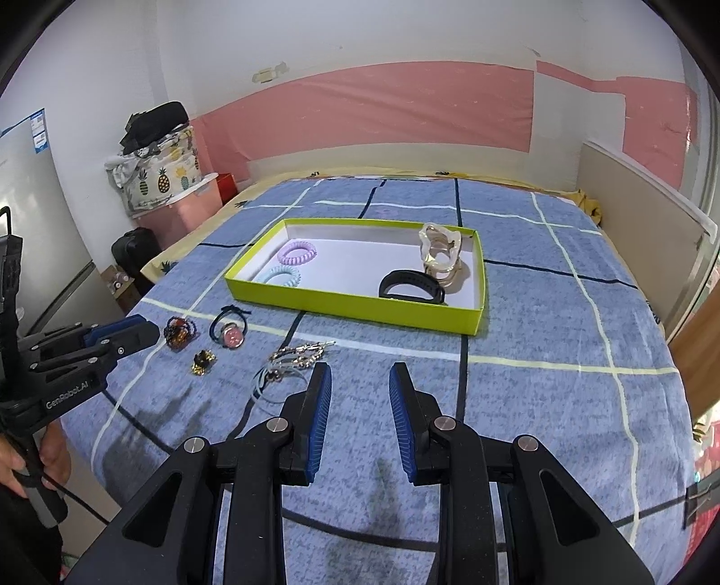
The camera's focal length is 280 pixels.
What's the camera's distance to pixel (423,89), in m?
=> About 1.050 m.
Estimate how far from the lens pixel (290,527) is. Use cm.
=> About 12.9 cm.
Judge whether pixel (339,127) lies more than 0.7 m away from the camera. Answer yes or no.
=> Yes.
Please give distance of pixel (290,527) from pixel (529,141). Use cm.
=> About 159.8 cm.
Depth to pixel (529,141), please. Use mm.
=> About 1028 mm.
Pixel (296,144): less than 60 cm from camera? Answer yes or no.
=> No.
